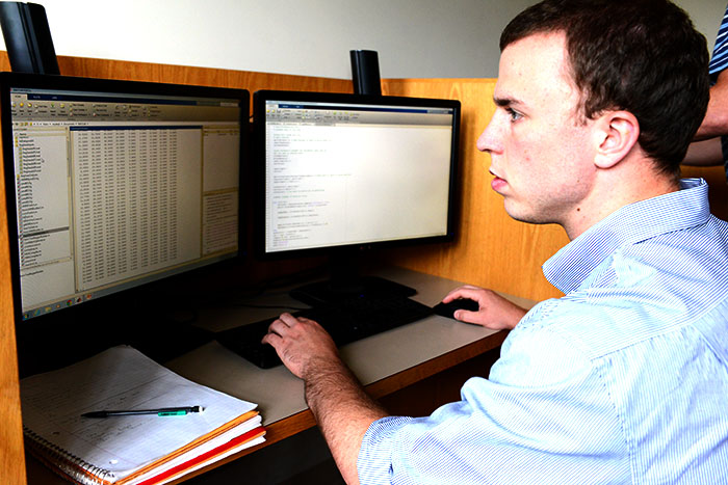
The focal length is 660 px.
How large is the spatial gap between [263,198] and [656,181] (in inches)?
31.5

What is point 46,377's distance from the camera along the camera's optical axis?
100cm

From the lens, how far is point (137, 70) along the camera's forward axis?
4.48 ft

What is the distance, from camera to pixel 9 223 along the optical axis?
0.91 meters

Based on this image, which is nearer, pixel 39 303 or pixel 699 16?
pixel 39 303

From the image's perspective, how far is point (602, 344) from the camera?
2.23 feet

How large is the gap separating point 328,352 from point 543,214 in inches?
16.9

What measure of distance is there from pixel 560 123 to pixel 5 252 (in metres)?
0.67

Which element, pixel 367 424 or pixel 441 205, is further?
pixel 441 205

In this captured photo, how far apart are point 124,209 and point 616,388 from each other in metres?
0.83

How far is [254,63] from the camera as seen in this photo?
6.80 ft

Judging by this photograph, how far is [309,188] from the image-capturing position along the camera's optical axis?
4.81 feet

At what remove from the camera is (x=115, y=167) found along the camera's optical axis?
109 cm

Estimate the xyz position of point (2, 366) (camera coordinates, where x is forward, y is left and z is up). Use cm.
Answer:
(61, 34, -11)

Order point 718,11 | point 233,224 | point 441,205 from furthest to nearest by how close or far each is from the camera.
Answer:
point 718,11
point 441,205
point 233,224

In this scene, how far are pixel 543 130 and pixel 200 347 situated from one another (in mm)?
728

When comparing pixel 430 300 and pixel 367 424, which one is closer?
pixel 367 424

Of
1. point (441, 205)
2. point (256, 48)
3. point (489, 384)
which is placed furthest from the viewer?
point (256, 48)

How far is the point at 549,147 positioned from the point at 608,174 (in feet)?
0.28

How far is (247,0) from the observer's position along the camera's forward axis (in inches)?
79.0

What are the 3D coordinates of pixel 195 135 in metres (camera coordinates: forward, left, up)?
(1.25, 0.32, 0.20)

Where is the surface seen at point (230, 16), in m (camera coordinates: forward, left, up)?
(1.98, 0.40, 0.68)

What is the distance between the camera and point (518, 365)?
2.43 feet
